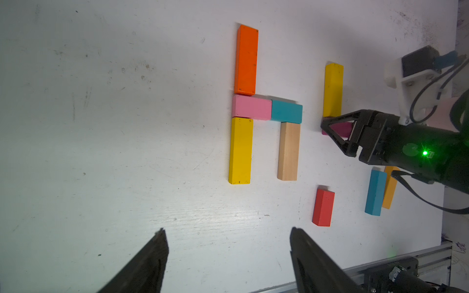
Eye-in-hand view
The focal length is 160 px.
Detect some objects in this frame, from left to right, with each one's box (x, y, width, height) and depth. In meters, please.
yellow block: [228, 117, 25, 67]; 0.233 m
pink block: [232, 94, 40, 26]; 0.235 m
orange block: [234, 25, 24, 71]; 0.232 m
blue block: [271, 100, 32, 24]; 0.255 m
natural wood block: [277, 122, 23, 59]; 0.264 m
red block: [312, 189, 23, 38]; 0.293 m
yellow block: [323, 63, 20, 54]; 0.293 m

